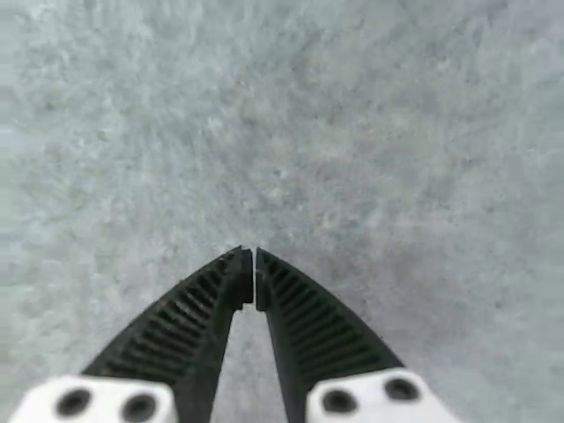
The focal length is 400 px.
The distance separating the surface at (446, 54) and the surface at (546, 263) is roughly 0.082 m.
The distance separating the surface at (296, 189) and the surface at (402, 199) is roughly 0.035 m.
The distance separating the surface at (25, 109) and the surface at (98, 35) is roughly 0.031 m.
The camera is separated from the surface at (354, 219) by 0.134 m.
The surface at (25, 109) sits 0.119 m from the camera.
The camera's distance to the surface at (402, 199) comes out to 0.133 m.
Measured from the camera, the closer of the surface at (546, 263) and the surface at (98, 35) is the surface at (98, 35).
